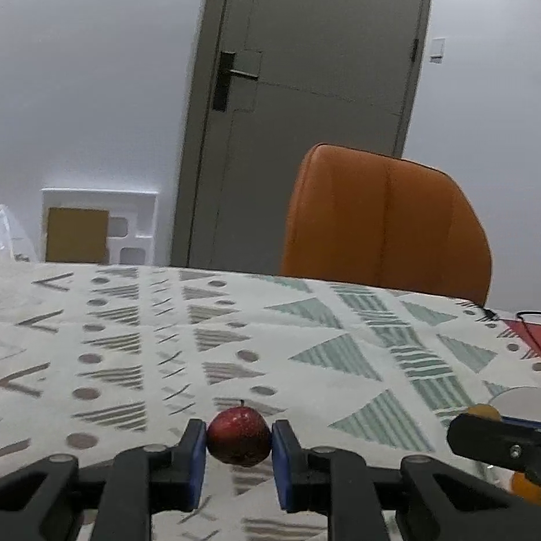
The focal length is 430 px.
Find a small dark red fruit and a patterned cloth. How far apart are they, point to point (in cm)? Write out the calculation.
Small dark red fruit: pixel (237, 433), depth ~ 14.3 cm
Patterned cloth: pixel (15, 362), depth ~ 29.4 cm
Difference across the image ~ 17.0 cm
Depth difference = 29.4 - 14.3 = 15.1 cm
Total distance = sqrt(difference across the image**2 + depth difference**2) = sqrt(17.0**2 + 15.1**2) = 22.7 cm
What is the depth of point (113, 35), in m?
1.25
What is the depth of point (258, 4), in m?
1.26
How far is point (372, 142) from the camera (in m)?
1.59
